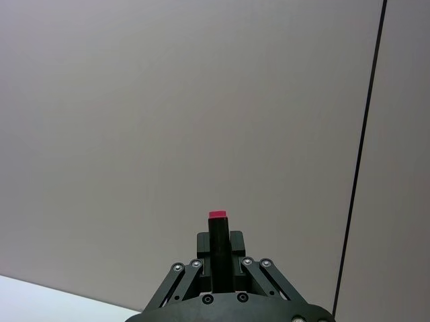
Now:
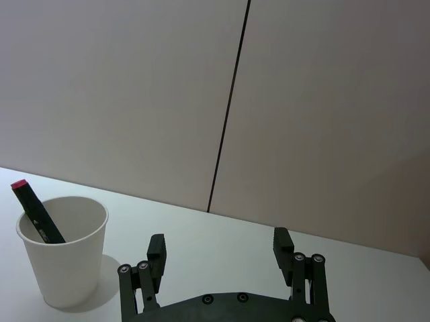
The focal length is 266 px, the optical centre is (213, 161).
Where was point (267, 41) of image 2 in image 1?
[396, 140]
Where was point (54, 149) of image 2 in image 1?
[132, 271]
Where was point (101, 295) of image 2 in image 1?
out of view
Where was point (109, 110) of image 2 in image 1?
[197, 227]
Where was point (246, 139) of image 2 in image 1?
[377, 259]
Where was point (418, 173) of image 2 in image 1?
out of view
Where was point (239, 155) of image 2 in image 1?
[368, 279]
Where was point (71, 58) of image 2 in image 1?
[157, 174]
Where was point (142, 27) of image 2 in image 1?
[238, 137]
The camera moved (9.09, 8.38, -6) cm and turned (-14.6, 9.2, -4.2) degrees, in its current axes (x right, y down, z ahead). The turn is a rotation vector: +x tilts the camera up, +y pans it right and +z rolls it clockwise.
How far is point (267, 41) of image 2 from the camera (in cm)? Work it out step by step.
Same point in image 1: (396, 140)
Lens distortion: small
Corrected for the turn = (396, 140) rotated by (14.6, -9.2, 4.2) degrees = (349, 86)
Parallax in x = 349 - 267 = 82 px
Pixels from centre = 349 - 213 = 136 px
Depth = (focal length · move right - pixels from centre · move ahead) / parallax = (266 · 9.09 - 136 · (-6)) / 82 = (2417.94 - (-816)) / 82 = 3233.94 / 82 = 39.4 cm
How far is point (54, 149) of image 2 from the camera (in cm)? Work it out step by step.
Same point in image 1: (132, 271)
Lens distortion: small
Corrected for the turn = (132, 271) rotated by (14.6, -9.2, 4.2) degrees = (84, 195)
Parallax in y = 195 - 149 = 46 px
Pixels from centre = 195 - 161 = 34 px
Depth = (focal length · move down - pixels from centre · move ahead) / parallax = (266 · 8.38 - 34 · (-6)) / 46 = (2229.08 - (-204)) / 46 = 2433.08 / 46 = 52.9 cm
